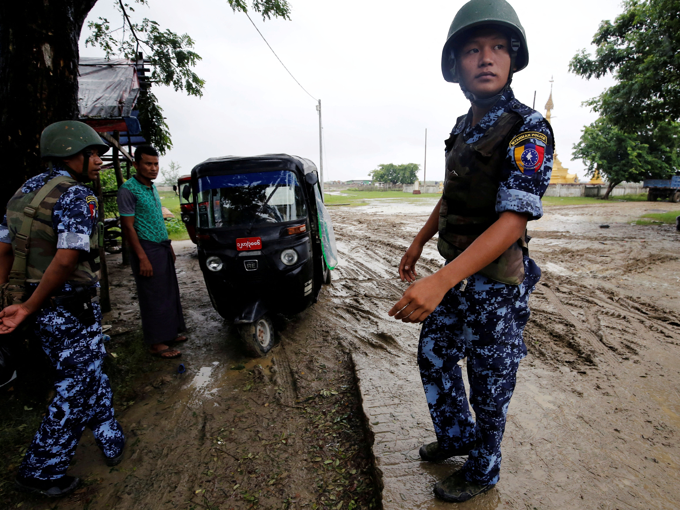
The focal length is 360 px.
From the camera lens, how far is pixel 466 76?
1594 mm

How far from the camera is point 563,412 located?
101 inches

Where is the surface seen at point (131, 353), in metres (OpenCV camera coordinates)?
(-2.35, 1.11, 3.94)

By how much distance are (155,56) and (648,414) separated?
12335mm

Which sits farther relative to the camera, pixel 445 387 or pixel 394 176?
pixel 394 176

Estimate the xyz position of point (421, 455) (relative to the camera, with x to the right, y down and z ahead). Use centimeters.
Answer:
(47, 117, 210)

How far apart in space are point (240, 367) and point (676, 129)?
35.6 metres

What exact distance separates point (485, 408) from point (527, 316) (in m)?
0.45

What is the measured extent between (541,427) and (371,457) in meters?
1.14

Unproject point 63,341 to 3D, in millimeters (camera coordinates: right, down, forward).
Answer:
(-1593, 499, 2006)

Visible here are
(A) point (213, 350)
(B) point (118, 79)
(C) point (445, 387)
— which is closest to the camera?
(C) point (445, 387)

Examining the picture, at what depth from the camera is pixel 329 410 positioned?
2903mm

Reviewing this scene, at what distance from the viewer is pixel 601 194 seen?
3249 centimetres

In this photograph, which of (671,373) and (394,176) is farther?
(394,176)

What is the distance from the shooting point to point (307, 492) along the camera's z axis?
7.11 ft

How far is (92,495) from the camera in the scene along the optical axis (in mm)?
2179

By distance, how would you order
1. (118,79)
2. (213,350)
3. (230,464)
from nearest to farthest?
(230,464) → (213,350) → (118,79)

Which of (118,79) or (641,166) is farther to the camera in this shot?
(641,166)

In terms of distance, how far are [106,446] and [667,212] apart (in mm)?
21976

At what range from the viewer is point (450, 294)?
1719 millimetres

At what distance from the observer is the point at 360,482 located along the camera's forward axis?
220 centimetres

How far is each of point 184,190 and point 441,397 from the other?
3496mm

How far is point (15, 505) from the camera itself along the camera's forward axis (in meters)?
2.09
